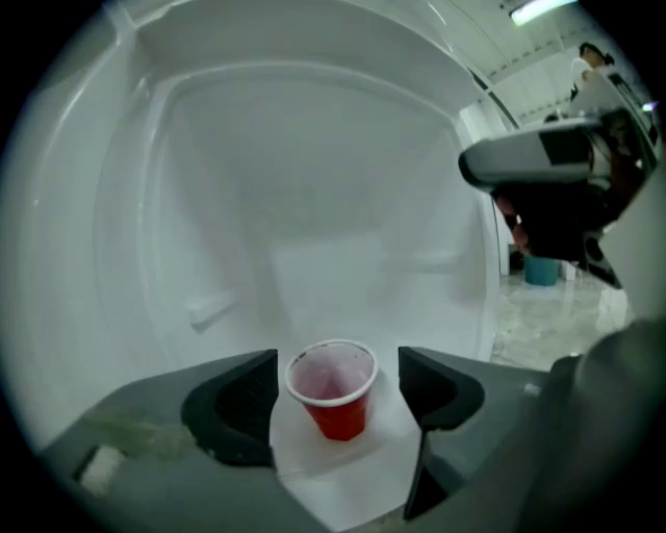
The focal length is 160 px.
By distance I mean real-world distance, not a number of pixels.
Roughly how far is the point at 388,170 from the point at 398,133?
0.141 meters

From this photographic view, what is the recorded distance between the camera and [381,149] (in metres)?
0.402

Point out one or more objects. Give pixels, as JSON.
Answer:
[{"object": "small red plastic cup", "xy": [336, 394]}]

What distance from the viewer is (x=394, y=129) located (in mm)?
387

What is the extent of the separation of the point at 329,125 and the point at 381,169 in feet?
0.682

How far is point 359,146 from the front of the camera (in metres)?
0.400

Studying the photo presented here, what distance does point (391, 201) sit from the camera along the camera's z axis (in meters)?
0.435

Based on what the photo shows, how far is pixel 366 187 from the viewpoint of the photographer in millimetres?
430

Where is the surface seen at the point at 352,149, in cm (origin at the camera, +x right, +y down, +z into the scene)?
(5.1, -35.9, 40.2)

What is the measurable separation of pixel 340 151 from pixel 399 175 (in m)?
0.190

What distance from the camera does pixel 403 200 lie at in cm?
43.1

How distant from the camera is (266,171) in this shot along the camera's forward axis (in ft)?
1.281

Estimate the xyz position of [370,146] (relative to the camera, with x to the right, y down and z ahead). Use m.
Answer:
(0.108, -0.374, 0.400)

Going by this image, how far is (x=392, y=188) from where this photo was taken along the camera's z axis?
1.405 ft
